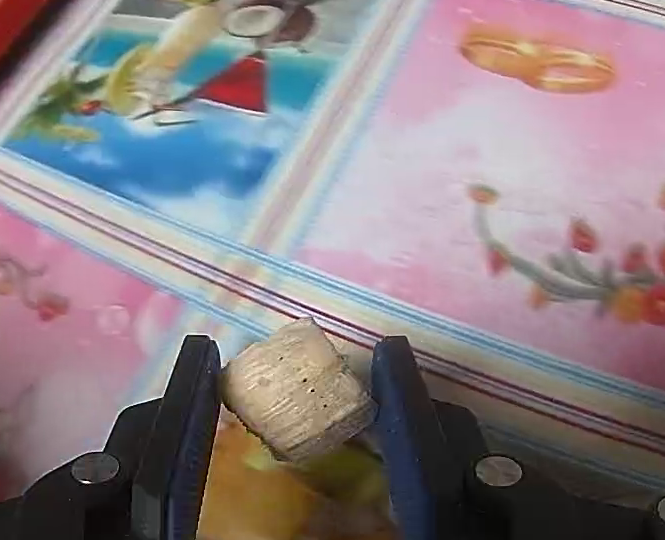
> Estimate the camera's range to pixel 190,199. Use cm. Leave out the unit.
19.1
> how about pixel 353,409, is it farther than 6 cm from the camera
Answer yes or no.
Yes.
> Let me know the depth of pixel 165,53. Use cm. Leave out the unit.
22.9
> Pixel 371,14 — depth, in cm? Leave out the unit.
21.3
